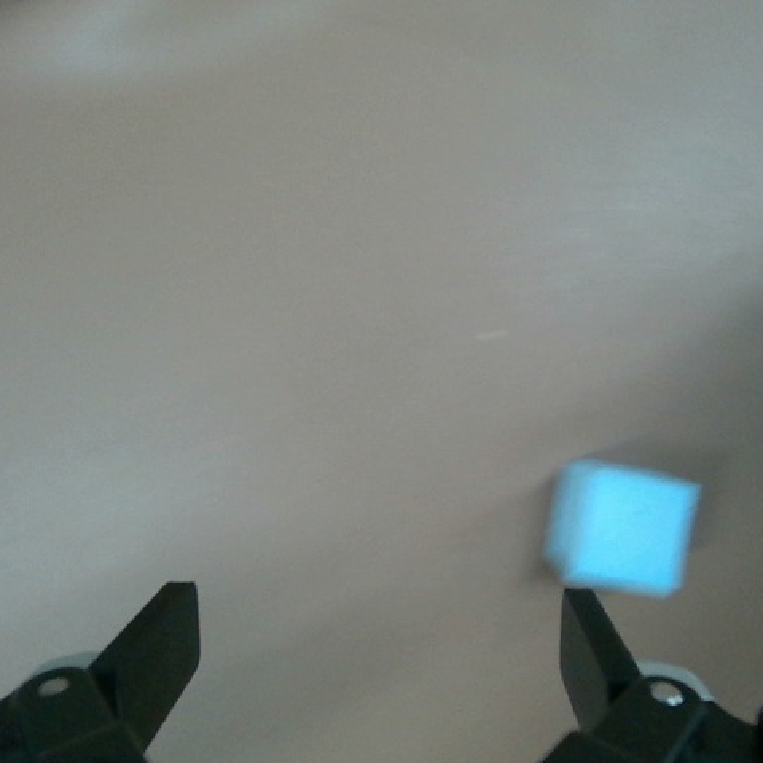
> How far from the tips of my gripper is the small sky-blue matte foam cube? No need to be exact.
22 cm.
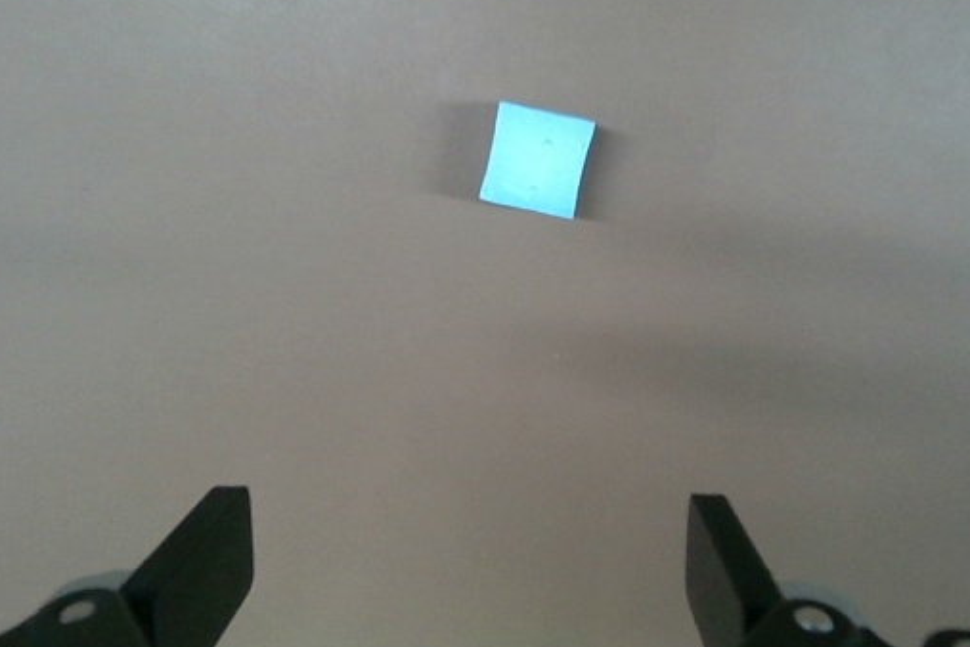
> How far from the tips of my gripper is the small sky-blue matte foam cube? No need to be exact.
32 cm.
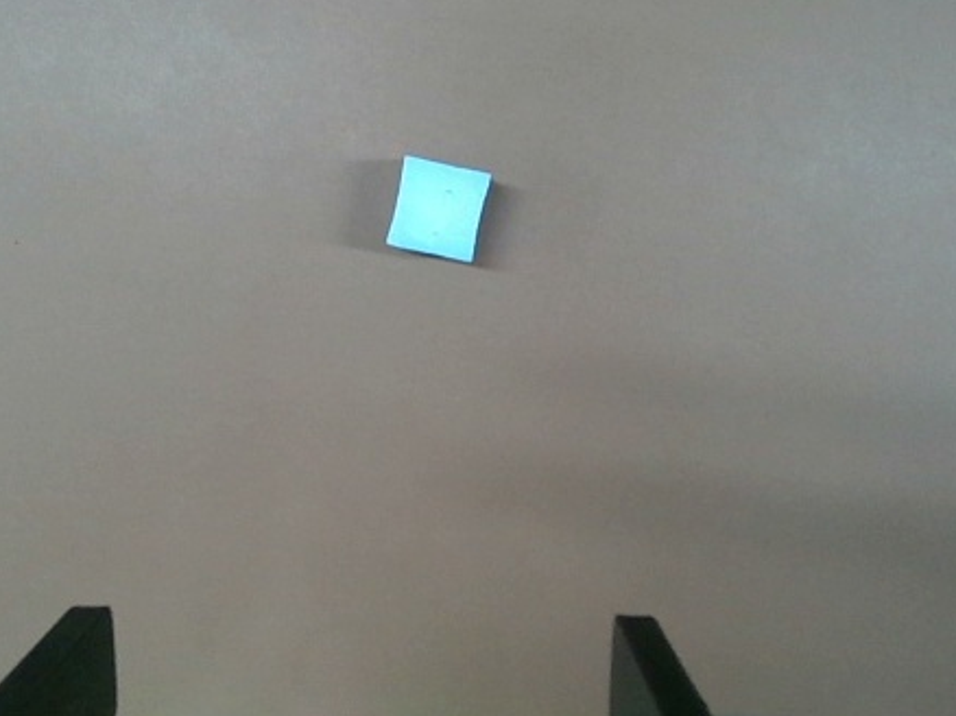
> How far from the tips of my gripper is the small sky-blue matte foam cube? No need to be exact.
44 cm.
